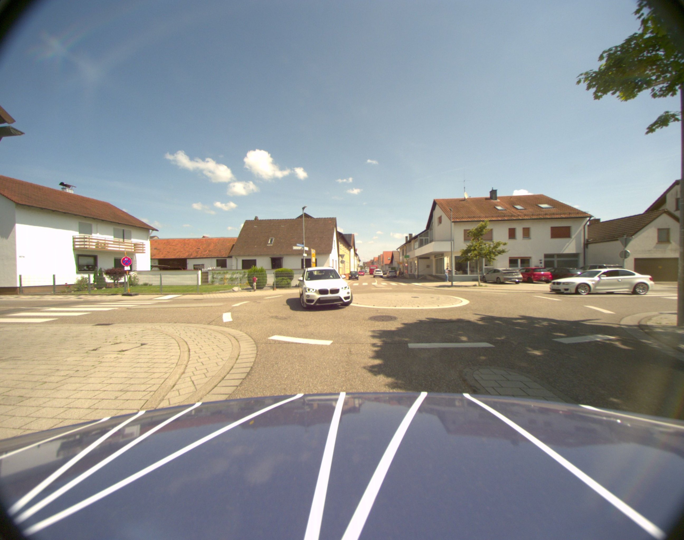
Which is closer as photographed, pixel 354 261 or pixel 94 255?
pixel 94 255

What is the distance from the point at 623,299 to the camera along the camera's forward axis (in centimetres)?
1196

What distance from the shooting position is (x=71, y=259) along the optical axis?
19.2m

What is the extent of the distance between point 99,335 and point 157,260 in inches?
1235

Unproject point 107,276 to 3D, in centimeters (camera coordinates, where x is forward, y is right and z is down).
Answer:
(2058, -2024, 37)

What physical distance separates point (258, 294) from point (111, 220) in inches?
696

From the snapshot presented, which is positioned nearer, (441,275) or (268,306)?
(268,306)

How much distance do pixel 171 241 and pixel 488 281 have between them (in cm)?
4015

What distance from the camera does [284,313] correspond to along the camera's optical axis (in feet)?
30.1

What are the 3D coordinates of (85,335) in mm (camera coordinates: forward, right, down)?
(6598, -7090, 1719)

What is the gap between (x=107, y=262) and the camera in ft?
71.7

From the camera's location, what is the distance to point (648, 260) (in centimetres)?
2106

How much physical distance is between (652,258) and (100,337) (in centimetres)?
3651

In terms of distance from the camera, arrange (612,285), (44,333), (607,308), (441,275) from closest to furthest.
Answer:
(44,333) < (607,308) < (612,285) < (441,275)

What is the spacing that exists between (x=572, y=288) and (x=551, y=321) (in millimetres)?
8337

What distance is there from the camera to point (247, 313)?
9.15 meters

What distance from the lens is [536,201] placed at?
29668mm

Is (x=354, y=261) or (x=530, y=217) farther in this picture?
(x=354, y=261)

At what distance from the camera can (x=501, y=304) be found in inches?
433

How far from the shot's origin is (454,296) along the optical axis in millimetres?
14301

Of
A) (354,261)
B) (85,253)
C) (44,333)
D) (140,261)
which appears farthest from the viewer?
(354,261)

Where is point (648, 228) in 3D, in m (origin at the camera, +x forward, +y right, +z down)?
(21.03, 26.68, -3.81)

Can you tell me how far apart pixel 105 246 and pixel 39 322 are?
52.6 ft
